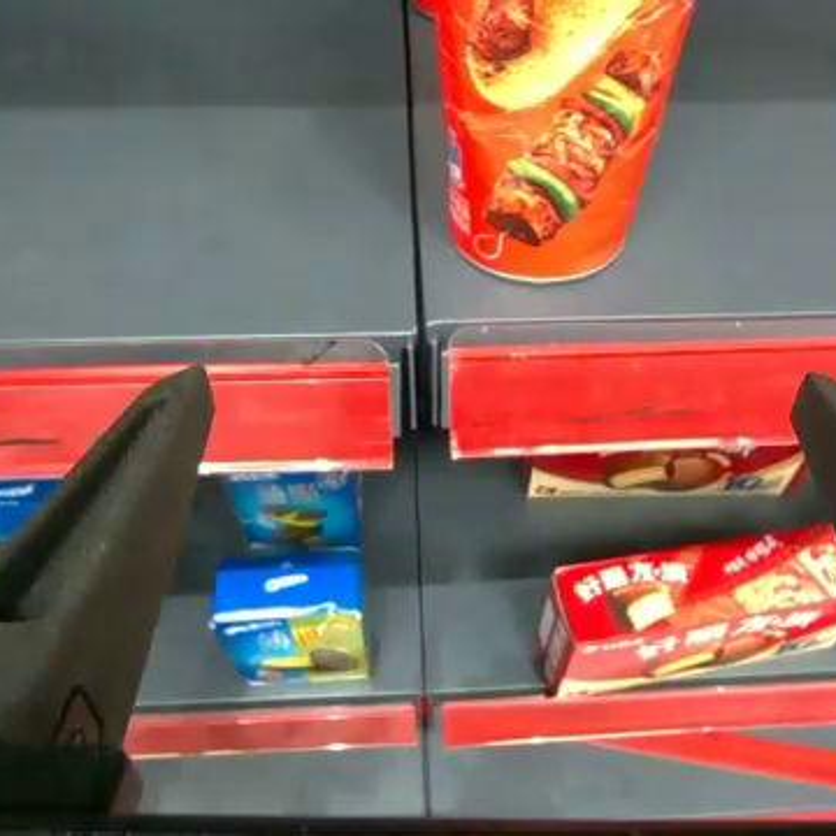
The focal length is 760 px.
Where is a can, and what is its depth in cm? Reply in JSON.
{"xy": [558, 66], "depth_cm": 21.5}
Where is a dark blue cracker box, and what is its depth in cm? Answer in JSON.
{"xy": [289, 602], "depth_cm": 49.1}
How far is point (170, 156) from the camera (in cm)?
31.8
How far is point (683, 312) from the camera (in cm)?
26.6
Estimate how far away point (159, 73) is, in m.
0.357
